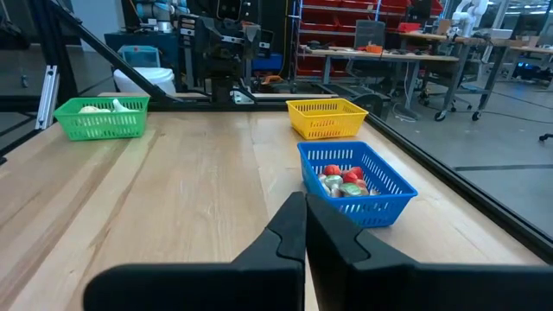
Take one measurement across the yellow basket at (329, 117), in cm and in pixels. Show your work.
Real size ≈ 15.8 cm
Edges: (290, 120), (364, 117)
Size in the image = √((364 − 290)² + (120 − 117)²) = 74 px
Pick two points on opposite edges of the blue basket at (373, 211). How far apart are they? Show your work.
Real size ≈ 17.3 cm
Edges: (299, 143), (402, 210)
Size in the image = √((402 − 299)² + (210 − 143)²) = 123 px
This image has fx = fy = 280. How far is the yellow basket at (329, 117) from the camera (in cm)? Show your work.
Depth = focal length × real size / size in the image = 280 × 15.8 / 74 = 59.8 cm
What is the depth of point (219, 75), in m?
0.696
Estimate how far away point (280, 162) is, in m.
0.495
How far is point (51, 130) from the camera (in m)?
0.566
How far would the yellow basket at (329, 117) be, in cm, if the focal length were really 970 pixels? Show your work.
Depth = focal length × real size / size in the image = 970 × 15.8 / 74 = 207.1 cm
